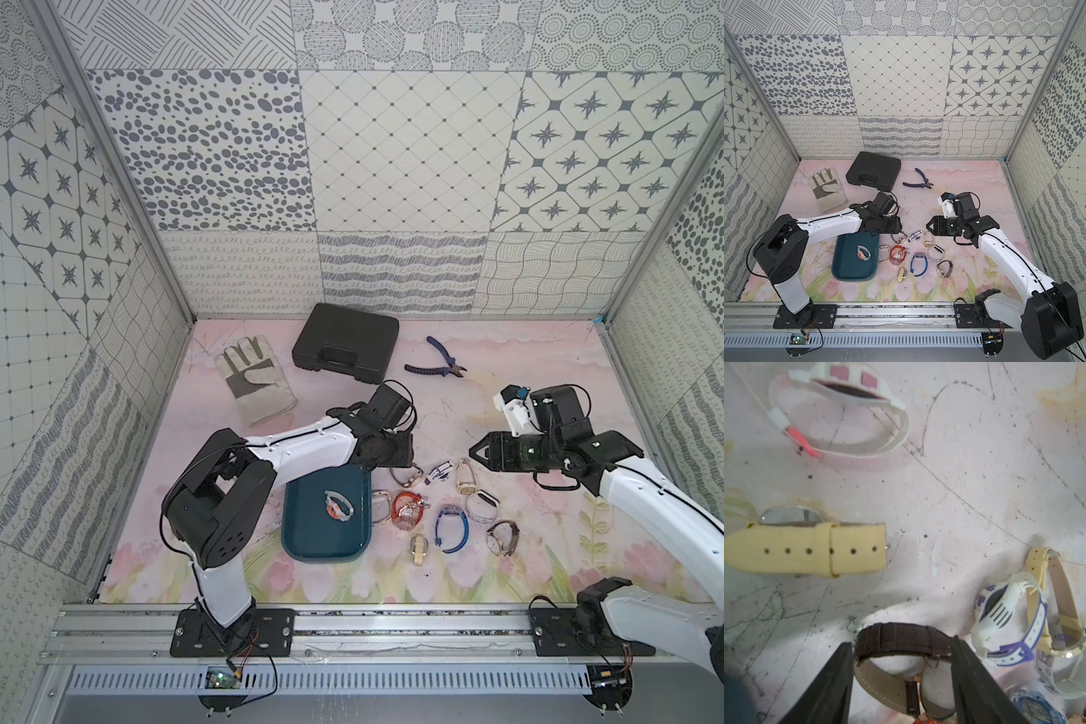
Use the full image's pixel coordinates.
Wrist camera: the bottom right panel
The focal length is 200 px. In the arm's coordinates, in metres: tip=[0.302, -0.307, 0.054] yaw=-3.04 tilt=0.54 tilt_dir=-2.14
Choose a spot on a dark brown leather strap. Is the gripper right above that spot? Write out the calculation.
Dark brown leather strap: at (900, 641)
Going straight down, the gripper lands at: (894, 638)
Error right in the image ≈ 0.004 m
Error up in the image ≈ -0.001 m
Image right, in the arm's axes = (cos(yaw), sin(yaw)) = (cos(-3.04), sin(-3.04)) = (-0.995, -0.101)
Image up, in the arm's axes = (-sin(yaw), cos(yaw)) = (0.101, -0.995)
Move = error right × image right + error up × image up = 0.004 × (-0.995, -0.101) + (-0.001) × (0.101, -0.995) = (-0.004, 0.001) m
New position = tip + move = (0.302, -0.307) + (-0.004, 0.001) = (0.298, -0.306) m
Length of the move = √((-0.004)² + 0.001²) = 0.004 m
Lined up (within 0.02 m)? 0.004 < 0.02, so yes
